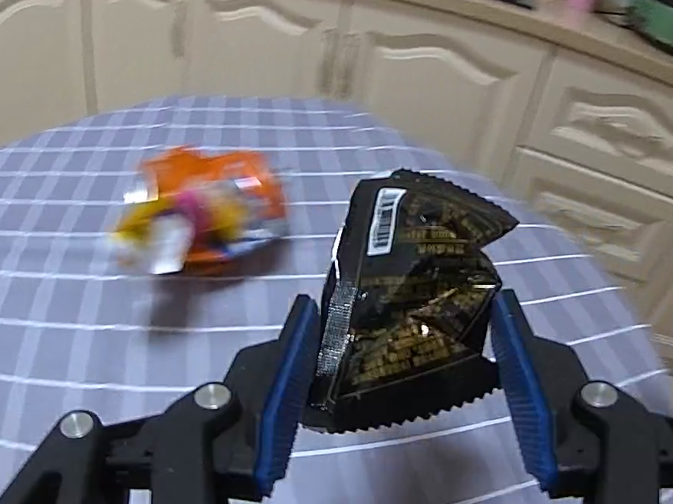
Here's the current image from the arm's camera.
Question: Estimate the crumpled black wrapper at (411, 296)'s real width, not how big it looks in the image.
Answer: Best guess: 44 millimetres.

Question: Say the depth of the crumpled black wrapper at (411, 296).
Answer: Maybe 119 millimetres.

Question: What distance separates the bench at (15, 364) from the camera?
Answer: It's about 175 millimetres away.

